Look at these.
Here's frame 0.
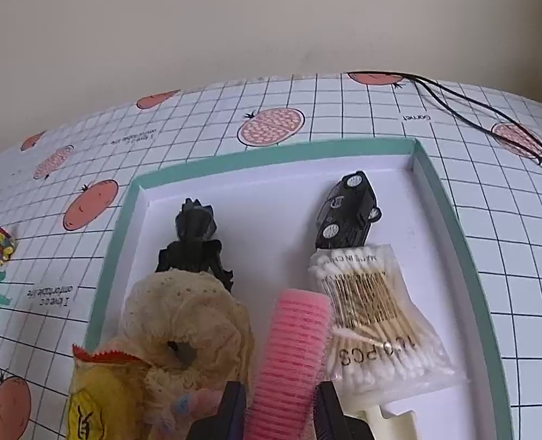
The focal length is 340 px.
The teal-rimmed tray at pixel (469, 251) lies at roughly 17 cm from the camera.
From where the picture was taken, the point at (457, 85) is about 35 cm away.
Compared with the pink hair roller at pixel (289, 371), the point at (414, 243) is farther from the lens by 10 cm.
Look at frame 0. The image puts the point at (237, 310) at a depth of 17 cm.
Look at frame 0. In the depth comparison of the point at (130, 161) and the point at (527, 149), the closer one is the point at (527, 149).
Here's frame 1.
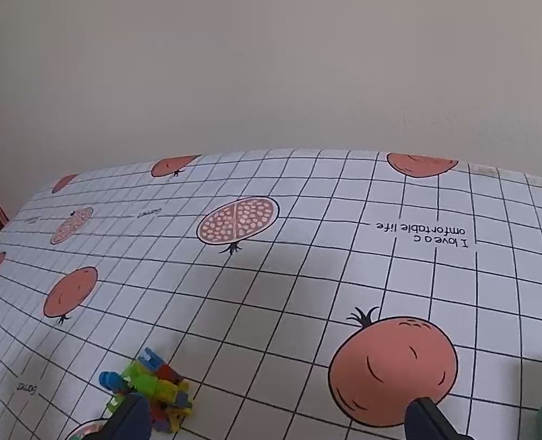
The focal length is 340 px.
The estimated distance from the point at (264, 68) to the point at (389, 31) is 14 cm.
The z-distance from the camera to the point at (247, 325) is 20 cm.
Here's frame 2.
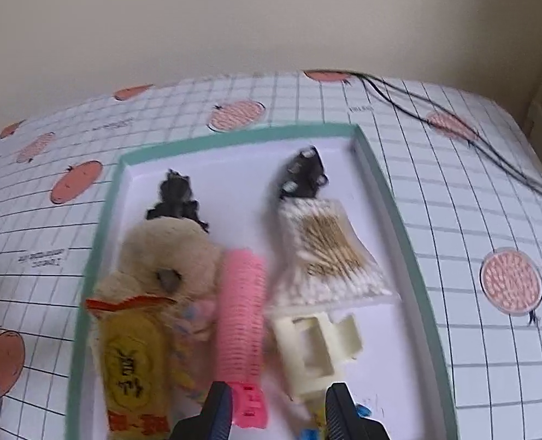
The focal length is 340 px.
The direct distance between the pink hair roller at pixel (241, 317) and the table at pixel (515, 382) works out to 20 cm.
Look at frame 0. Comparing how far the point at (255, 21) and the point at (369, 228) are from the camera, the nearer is the point at (369, 228).
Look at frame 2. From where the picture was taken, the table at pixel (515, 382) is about 17 cm away.
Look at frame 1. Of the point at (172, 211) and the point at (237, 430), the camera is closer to the point at (237, 430).
